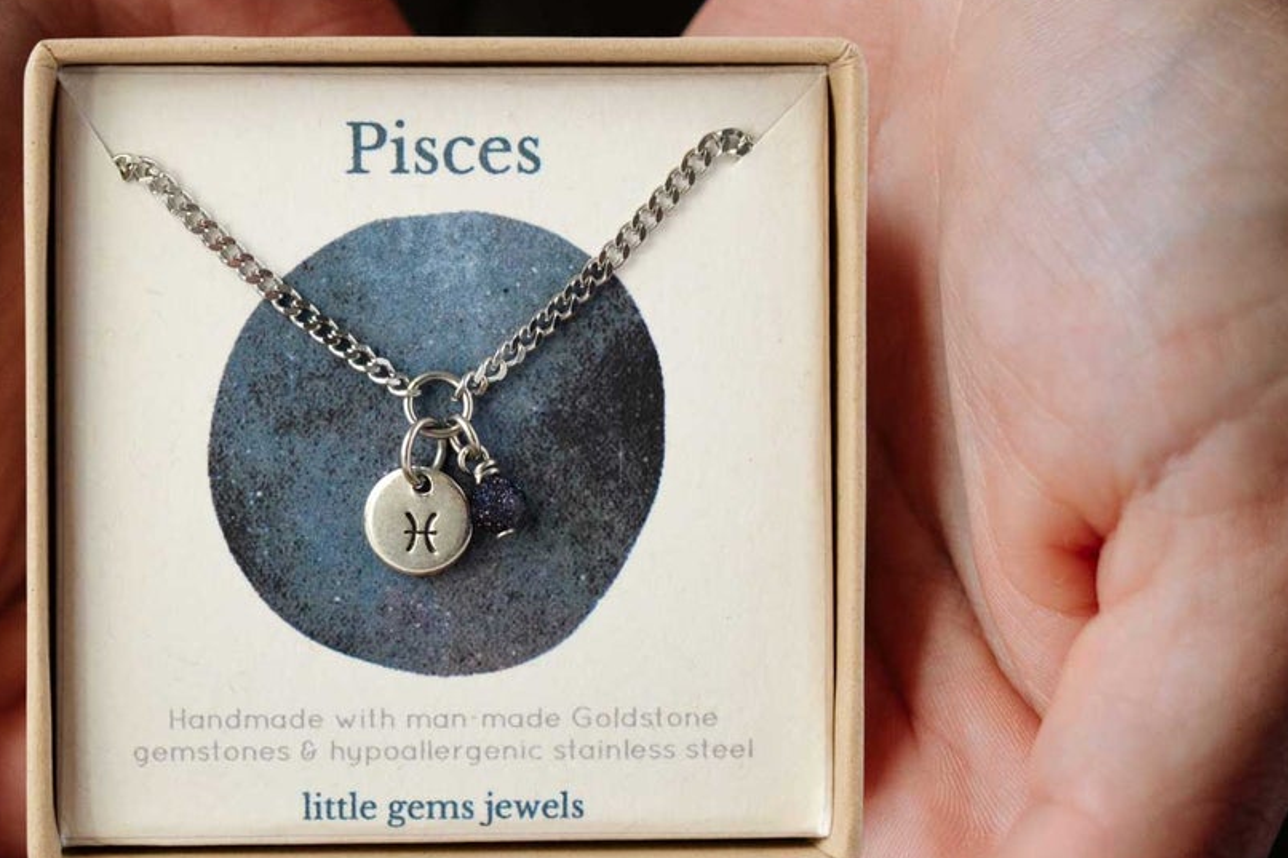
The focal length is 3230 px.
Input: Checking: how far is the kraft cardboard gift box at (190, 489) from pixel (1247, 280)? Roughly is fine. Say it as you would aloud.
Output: nine centimetres
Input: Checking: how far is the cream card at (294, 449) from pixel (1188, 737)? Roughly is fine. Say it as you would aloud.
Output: eight centimetres
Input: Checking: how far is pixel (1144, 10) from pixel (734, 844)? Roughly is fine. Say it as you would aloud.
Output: eight centimetres
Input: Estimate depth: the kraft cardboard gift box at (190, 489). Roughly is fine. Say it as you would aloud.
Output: twenty-seven centimetres
